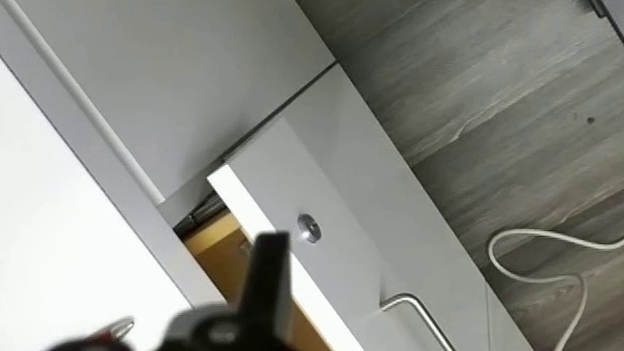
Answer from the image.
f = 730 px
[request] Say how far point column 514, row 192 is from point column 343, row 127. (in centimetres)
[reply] 42.6 cm.
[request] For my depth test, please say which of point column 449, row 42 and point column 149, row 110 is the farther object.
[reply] Point column 449, row 42.
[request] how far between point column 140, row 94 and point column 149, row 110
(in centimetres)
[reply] 1.5 cm.
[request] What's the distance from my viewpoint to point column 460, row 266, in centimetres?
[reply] 116.8 cm.
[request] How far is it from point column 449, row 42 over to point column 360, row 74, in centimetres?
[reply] 16.3 cm.
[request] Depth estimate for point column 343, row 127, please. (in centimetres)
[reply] 103.1 cm.
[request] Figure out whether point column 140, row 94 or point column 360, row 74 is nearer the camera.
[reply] Point column 140, row 94.
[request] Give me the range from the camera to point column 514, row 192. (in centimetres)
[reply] 129.7 cm.
